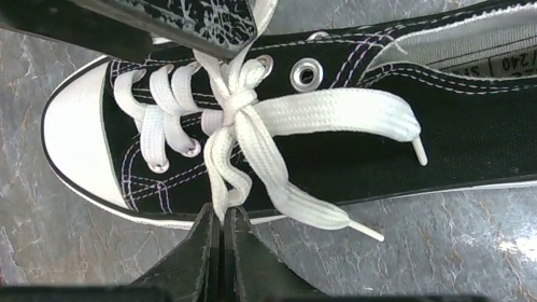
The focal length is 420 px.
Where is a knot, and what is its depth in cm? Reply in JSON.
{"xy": [242, 98], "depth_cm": 12.2}
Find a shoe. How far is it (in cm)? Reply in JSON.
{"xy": [465, 82], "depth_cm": 12.4}
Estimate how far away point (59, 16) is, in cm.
12.4
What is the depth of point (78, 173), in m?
0.204
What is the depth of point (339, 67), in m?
0.117
